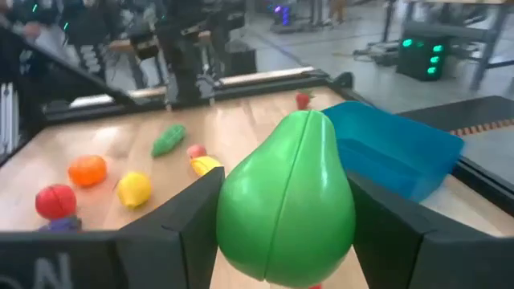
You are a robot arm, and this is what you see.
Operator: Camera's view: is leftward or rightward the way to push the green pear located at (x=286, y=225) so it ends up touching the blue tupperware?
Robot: Rightward
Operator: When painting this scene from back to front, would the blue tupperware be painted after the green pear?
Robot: No
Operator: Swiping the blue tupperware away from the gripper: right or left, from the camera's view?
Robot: Right
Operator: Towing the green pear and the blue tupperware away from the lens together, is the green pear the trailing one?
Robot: Yes
